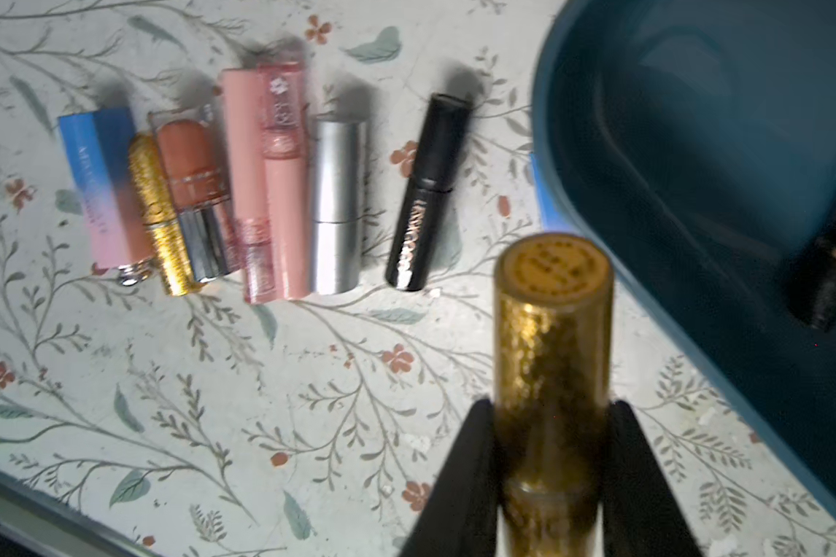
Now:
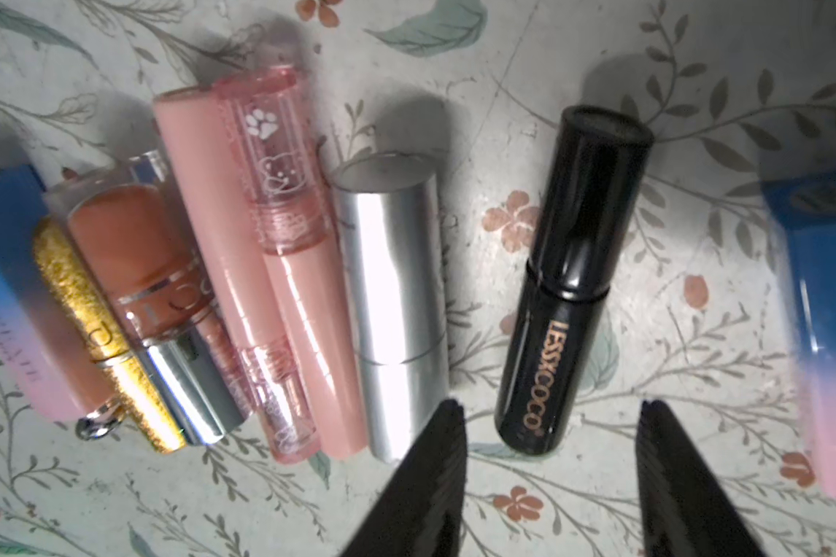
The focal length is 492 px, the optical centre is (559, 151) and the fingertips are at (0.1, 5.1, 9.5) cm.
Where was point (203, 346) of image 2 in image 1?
[214, 223]
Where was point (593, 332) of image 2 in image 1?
[443, 217]
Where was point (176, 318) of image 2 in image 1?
[206, 197]
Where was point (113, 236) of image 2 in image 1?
[180, 144]
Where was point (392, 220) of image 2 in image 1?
[338, 137]
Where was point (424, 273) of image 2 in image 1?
[352, 173]
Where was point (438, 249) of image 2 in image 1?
[362, 166]
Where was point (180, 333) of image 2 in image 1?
[206, 207]
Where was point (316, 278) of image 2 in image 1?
[292, 177]
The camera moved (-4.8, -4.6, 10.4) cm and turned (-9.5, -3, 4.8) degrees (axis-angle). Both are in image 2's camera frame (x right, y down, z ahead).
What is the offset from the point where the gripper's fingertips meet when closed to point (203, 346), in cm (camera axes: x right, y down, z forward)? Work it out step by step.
Match in image 1: (214, 223)
Lens distortion: small
Without the rotation = (214, 223) rotated by (9.5, 3, -4.8) degrees = (259, 166)
Parallax in y = 166 − 346 = -180 px
Pixels from centre = 166 − 151 = 15 px
Depth = (focal length × move down − pixels from centre × move ahead) / parallax = (492 × (-4.6) − 15 × 10.4) / (-180) = (-2263.2 − 156) / (-180) = -2419.2 / (-180) = 13.4 cm
Right of the camera ≈ -9.7 cm
Down from the camera ≈ 5.0 cm
Offset = (right, down, depth) − fingertips = (-9.7, 5.0, 13.4) − (0.1, 5.1, 9.5) = (-9.8, -0.1, 3.9) cm
Between the fingers? no
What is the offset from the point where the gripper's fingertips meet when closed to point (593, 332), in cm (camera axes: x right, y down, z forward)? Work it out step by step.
Match in image 1: (443, 217)
Lens distortion: small
Without the rotation = (443, 217) rotated by (9.5, 3, -4.8) degrees = (473, 143)
Parallax in y = 143 − 332 = -189 px
Pixels from centre = 143 − 151 = -8 px
Depth = (focal length × move down − pixels from centre × move ahead) / parallax = (492 × (-4.6) − (-8) × 10.4) / (-189) = (-2263.2 − (-83.2)) / (-189) = -2180 / (-189) = 11.5 cm
Right of the camera ≈ 0.8 cm
Down from the camera ≈ 3.9 cm
Offset = (right, down, depth) − fingertips = (0.8, 3.9, 11.5) − (0.1, 5.1, 9.5) = (0.7, -1.2, 2.0) cm
Between the fingers? no
